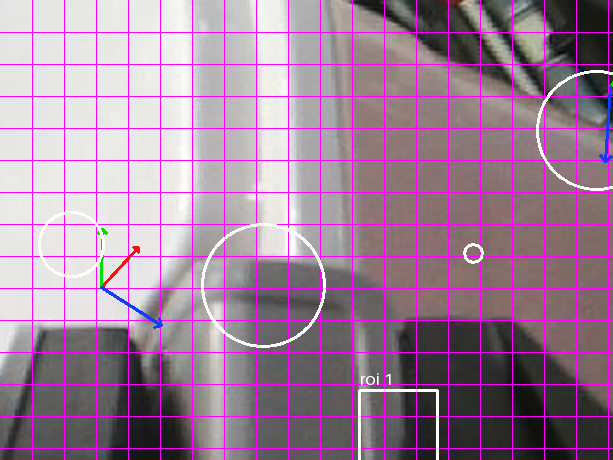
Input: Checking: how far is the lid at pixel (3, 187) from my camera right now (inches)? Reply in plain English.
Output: Looks like 7.1 in.
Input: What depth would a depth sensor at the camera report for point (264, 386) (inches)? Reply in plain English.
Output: It's roughly 3.8 in from the lens.
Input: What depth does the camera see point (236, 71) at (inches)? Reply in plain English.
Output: Maybe 5.6 in.
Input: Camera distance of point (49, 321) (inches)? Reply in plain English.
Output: About 6.1 in.
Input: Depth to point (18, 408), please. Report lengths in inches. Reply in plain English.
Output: Its depth is about 3.7 in.
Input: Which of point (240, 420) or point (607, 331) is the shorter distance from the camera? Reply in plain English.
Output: Looks like point (240, 420).
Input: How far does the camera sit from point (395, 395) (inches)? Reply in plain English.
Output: Estimated at 4.0 in.
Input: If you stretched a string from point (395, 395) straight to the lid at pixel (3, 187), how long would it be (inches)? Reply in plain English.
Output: Best guess: 4.1 in.
